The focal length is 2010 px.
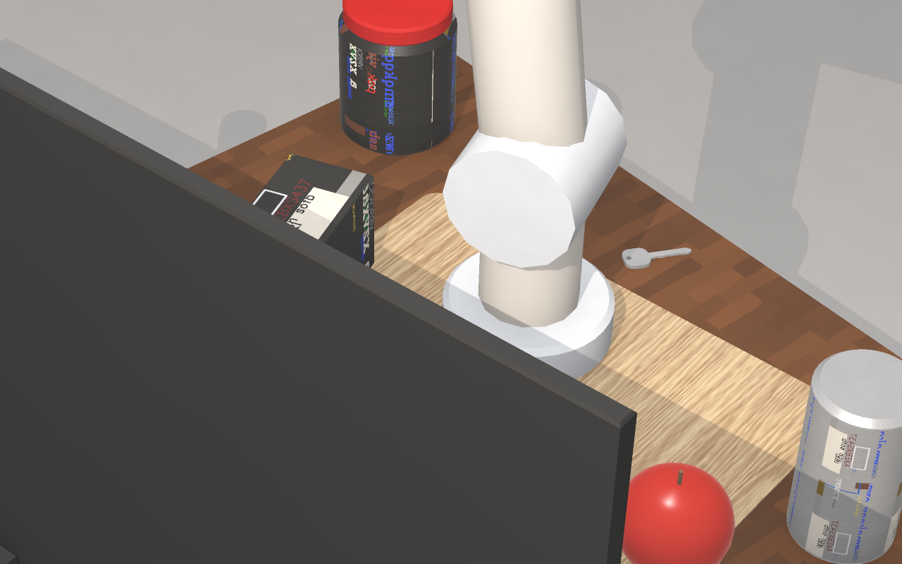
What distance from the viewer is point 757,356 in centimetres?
134.8

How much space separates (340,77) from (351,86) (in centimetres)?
2.2

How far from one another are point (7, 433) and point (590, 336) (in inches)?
23.15

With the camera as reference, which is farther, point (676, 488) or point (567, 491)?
point (676, 488)

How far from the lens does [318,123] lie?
60.57 inches

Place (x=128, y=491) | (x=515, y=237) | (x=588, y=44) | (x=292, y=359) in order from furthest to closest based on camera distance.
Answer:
(x=588, y=44) → (x=515, y=237) → (x=128, y=491) → (x=292, y=359)

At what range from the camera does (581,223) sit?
1.245 metres

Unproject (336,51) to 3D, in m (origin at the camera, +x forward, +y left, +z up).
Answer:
(2.851, 0.162, 0.326)

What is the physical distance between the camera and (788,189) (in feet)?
8.628

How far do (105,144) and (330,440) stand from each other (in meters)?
0.117

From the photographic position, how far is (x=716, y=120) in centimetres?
274.3

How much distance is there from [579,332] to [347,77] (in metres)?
0.297

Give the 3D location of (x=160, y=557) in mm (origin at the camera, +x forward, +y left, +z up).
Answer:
(754, 109, -103)

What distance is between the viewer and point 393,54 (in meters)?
1.444

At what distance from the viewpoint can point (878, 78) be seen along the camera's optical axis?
282.7 cm

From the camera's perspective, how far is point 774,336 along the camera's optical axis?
1.364 meters

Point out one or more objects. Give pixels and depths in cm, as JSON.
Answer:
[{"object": "jar", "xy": [397, 73], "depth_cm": 145.4}, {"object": "can", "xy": [850, 459], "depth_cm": 114.9}]

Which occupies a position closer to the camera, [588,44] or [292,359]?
[292,359]
